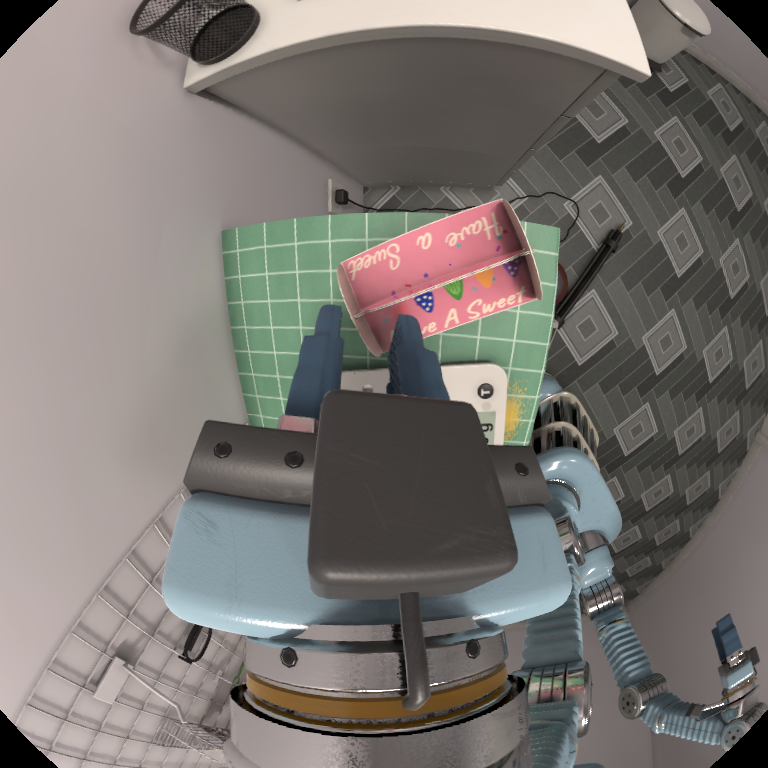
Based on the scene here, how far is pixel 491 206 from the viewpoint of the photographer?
0.180 metres

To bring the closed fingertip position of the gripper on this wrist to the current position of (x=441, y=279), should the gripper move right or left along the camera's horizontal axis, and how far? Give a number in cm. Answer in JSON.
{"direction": "right", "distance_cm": 4.6}

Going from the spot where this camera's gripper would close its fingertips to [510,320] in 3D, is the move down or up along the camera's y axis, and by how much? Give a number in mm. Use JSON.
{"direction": "up", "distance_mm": 38}

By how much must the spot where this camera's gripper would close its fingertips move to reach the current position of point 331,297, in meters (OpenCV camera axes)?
(-0.047, -0.066, 0.157)

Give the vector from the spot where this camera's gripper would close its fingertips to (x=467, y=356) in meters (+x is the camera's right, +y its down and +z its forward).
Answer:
(0.098, -0.002, 0.158)

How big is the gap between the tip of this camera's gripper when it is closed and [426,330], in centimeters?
8.4

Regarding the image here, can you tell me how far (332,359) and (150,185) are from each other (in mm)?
269

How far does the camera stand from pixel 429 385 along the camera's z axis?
111 mm

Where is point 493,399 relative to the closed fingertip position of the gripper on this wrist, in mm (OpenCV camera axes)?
(126, 44, 154)

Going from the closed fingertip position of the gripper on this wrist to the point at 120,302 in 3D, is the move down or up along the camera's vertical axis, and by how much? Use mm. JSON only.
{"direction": "up", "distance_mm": 42}

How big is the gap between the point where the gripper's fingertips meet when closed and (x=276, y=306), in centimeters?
21.6

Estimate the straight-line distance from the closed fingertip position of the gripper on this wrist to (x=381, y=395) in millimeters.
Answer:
103

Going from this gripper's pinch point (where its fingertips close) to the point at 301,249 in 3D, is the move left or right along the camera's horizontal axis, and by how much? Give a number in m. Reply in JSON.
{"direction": "left", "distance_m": 0.079}

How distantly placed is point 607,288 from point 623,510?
125.1cm

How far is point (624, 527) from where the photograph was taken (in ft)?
4.204

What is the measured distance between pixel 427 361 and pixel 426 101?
15.71 inches

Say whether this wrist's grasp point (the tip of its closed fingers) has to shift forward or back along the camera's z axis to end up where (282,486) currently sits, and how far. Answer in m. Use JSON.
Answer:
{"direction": "back", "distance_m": 0.094}

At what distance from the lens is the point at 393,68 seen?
198 mm

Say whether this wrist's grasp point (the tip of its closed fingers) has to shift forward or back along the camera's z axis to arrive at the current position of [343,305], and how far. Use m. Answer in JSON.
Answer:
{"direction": "forward", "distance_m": 0.159}

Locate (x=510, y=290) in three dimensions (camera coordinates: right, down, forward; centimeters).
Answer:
(9.1, -6.8, 19.9)
